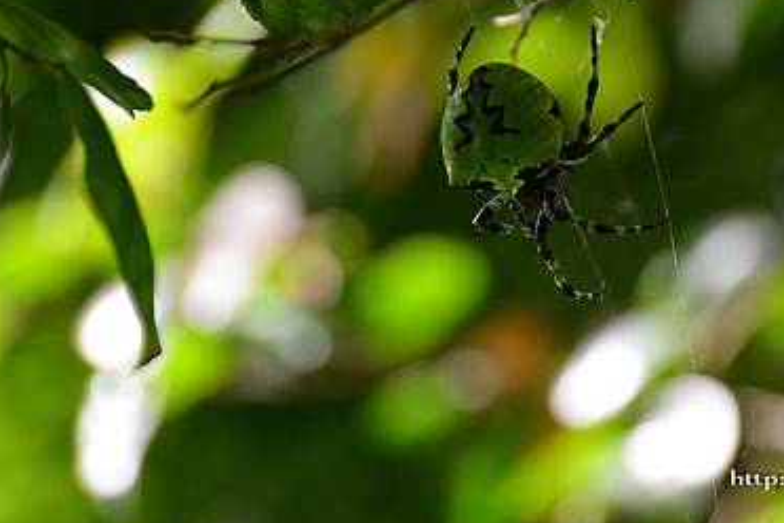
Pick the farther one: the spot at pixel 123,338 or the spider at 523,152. the spot at pixel 123,338
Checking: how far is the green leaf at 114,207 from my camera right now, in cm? approx. 38.7 centimetres
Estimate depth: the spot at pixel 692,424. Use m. approx. 0.548 metres
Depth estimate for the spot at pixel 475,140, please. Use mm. approx. 418 millimetres
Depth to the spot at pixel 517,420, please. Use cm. approx. 62.9 centimetres
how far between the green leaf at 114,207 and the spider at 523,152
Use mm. approx. 72 millimetres
